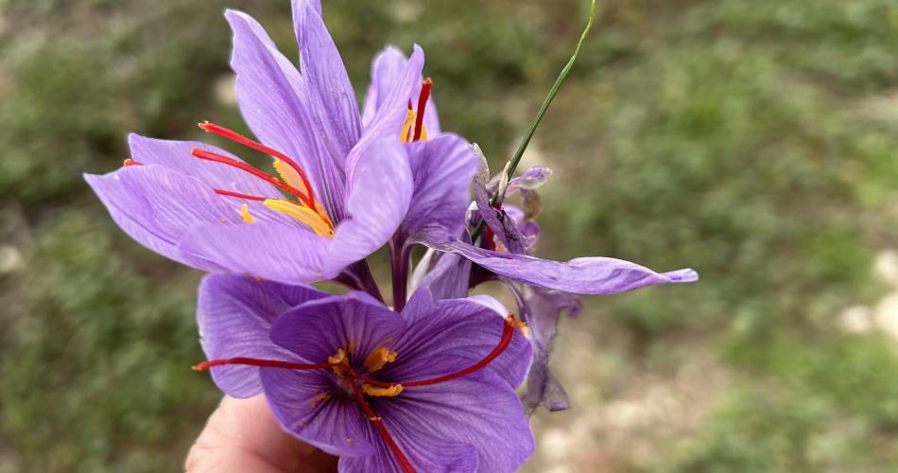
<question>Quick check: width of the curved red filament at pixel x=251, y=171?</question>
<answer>0.1 cm</answer>
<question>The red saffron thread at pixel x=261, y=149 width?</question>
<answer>0.1 cm</answer>
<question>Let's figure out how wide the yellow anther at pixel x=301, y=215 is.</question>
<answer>0.2 cm</answer>
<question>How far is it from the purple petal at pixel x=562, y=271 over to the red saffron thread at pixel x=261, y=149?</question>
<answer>4.9 cm</answer>
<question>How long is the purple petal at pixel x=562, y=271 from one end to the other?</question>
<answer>4.0 cm</answer>
